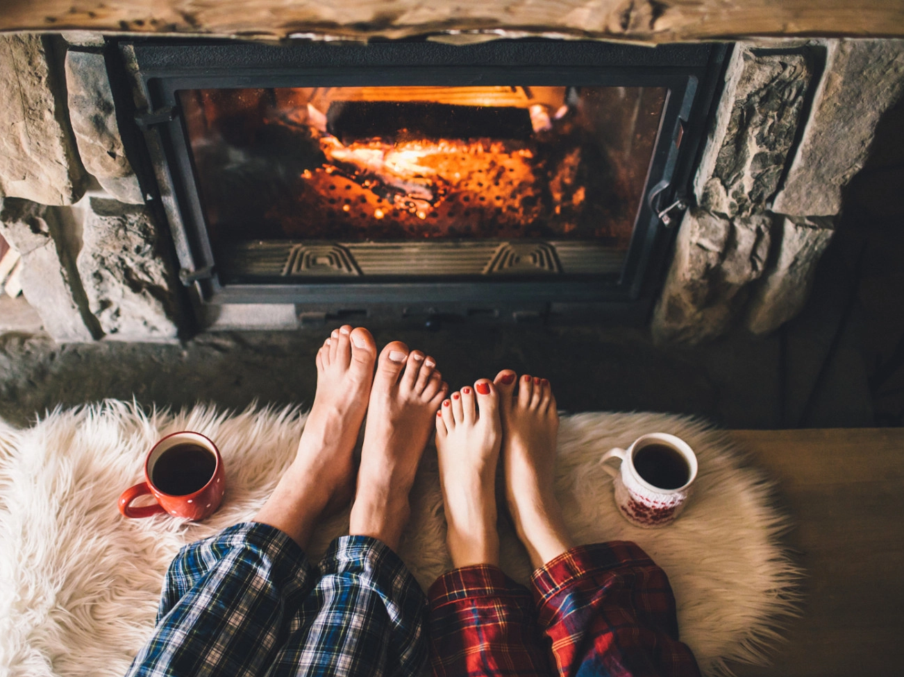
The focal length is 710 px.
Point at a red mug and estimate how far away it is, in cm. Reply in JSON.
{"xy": [179, 478], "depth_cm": 78.5}
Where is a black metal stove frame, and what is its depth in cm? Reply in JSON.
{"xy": [425, 70], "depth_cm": 77.9}
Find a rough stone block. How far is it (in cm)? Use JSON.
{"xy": [752, 131], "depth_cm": 81.4}
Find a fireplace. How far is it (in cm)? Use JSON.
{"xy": [423, 174], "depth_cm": 97.4}
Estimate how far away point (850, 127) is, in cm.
80.1
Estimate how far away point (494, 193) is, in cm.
97.9
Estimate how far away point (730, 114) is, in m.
0.80
